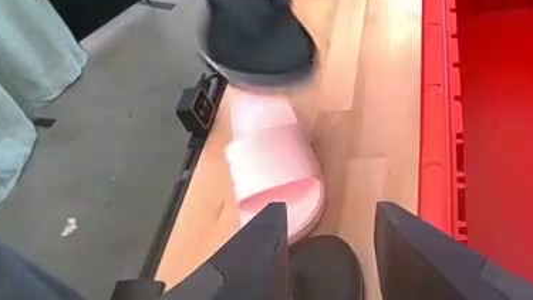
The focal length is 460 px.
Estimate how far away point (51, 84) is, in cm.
230.7
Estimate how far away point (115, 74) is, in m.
2.36
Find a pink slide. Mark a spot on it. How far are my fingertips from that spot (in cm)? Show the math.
Where the fingertips would meet: at (338, 217), depth ≈ 10.9 cm
Pink slide: at (275, 164), depth ≈ 48.6 cm
Forward = object depth − fingertip depth = 48.6 − 10.9 = 37.7 cm
Right of the fingertips ≈ -3.0 cm
Down from the fingertips ≈ 0.8 cm
Distance = √(forward² + right² + down²) = √(37.7² + (-3.0)² + 0.8²) = 37.8 cm
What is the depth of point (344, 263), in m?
0.44
